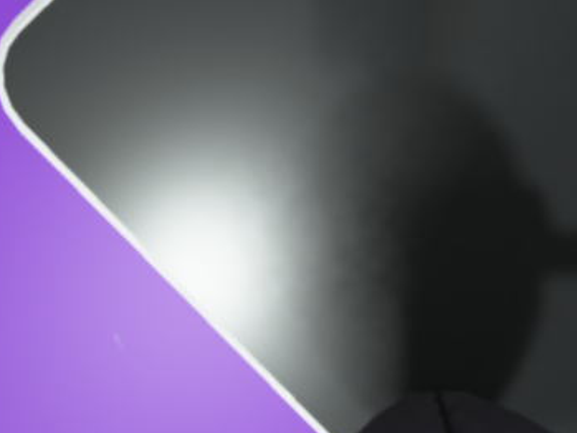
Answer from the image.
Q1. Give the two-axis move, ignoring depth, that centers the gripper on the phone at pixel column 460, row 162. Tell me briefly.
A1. Jog 0.2 cm to the right and 4.0 cm up.

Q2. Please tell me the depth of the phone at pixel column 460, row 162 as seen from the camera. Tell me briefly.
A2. About 9.0 cm.

